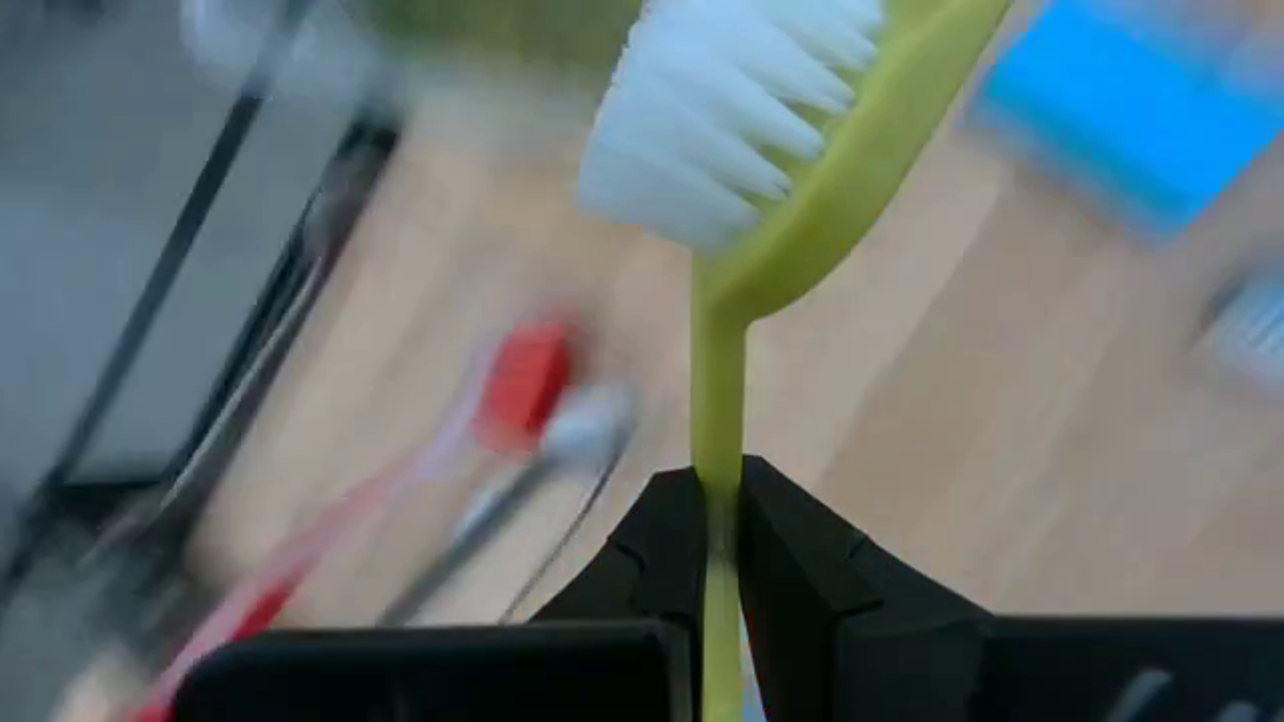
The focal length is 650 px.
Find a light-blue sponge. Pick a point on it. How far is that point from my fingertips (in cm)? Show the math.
Where the fingertips would meet: pixel (707, 481), depth ≈ 11.0 cm
Light-blue sponge: pixel (1130, 111), depth ≈ 26.3 cm
Ahead = object depth - fingertip depth = 26.3 - 11.0 = 15.3 cm
Right of the fingertips ≈ 18.8 cm
Down from the fingertips ≈ -12.4 cm
Distance = √(ahead² + right² + down²) = √(15.3² + 18.8² + (-12.4)²) = 27.2 cm
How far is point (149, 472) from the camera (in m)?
0.41
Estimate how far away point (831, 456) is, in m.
0.31
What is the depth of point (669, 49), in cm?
8.1
